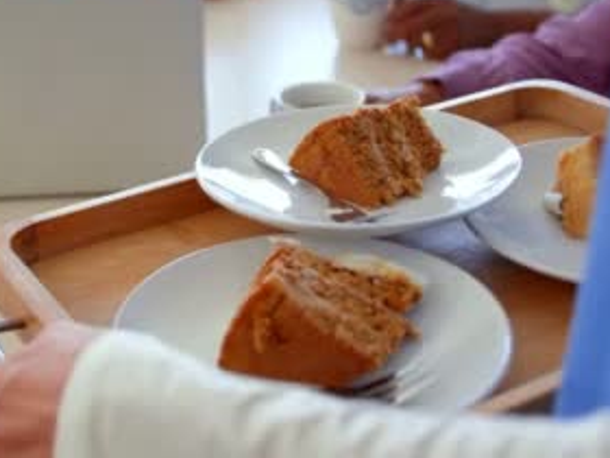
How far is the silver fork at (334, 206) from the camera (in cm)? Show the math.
Endpoints: (252, 158), (374, 221)
True span ~ 9.4 cm
Span in the image = sqrt((374 - 252)**2 + (221 - 158)**2) = 137 px
Focal length ~ 1170 px
Depth = focal length * true span / span in the image = 1170 * 9.4 / 137 = 80.3 cm
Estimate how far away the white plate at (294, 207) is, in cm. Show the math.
Endpoints: (193, 164), (520, 172)
True span ~ 22.7 cm
Span in the image = sqrt((520 - 193)**2 + (172 - 164)**2) = 327 px
Depth = focal length * true span / span in the image = 1170 * 22.7 / 327 = 81.2 cm
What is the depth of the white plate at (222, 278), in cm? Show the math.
Endpoints: (142, 280), (508, 367)
True span ~ 22.4 cm
Span in the image = sqrt((508 - 142)**2 + (367 - 280)**2) = 376 px
Depth = focal length * true span / span in the image = 1170 * 22.4 / 376 = 69.7 cm
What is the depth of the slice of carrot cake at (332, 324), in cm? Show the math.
Endpoints: (247, 295), (410, 339)
True span ~ 9.1 cm
Span in the image = sqrt((410 - 247)**2 + (339 - 295)**2) = 169 px
Depth = focal length * true span / span in the image = 1170 * 9.1 / 169 = 63.0 cm
